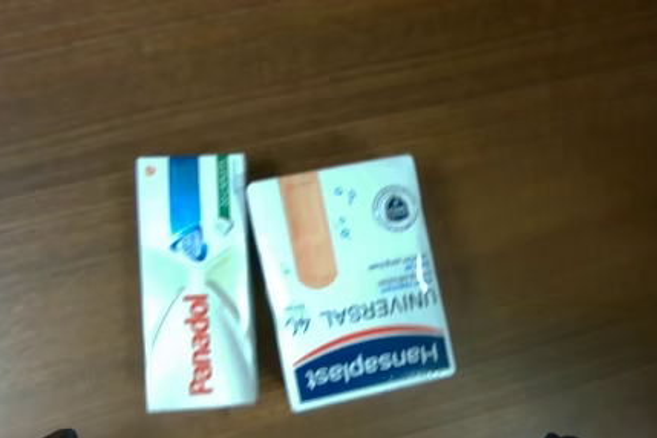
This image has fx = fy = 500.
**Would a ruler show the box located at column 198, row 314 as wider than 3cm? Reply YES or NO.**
YES

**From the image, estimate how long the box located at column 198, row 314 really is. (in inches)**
About 4.7in.

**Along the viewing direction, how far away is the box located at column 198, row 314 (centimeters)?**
Its depth is about 23.2cm.

